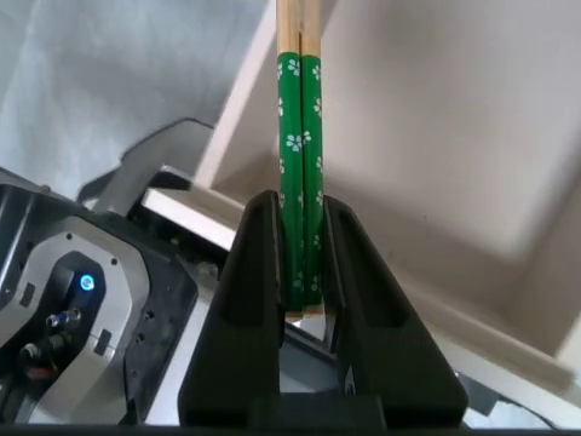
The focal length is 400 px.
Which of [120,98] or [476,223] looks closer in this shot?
[476,223]

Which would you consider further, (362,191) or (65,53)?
(65,53)

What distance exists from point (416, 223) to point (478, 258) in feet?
0.244

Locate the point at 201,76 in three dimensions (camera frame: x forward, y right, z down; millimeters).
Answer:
(872, -199, -315)

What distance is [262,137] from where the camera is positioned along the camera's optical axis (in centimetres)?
42.3

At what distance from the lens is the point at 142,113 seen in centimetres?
93.0

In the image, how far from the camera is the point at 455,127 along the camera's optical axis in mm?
427

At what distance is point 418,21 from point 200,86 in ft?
1.866

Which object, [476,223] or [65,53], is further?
[65,53]

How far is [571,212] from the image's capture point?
379 mm

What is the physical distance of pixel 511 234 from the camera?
1.407ft

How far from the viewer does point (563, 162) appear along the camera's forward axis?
15.85 inches

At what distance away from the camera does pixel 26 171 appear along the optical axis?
1.076 metres

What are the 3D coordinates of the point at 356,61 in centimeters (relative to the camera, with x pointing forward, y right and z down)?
(44.5, 7.3, -17.5)

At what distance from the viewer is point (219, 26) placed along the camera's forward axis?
84.1 cm

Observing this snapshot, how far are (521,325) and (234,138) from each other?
12.59 inches

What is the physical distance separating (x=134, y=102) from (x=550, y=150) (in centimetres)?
85.0

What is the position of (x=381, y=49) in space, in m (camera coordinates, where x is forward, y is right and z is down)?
(0.437, 0.099, -0.185)

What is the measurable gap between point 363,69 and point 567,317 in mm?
304

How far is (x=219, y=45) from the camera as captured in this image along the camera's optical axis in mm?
848

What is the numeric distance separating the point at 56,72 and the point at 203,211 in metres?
0.909
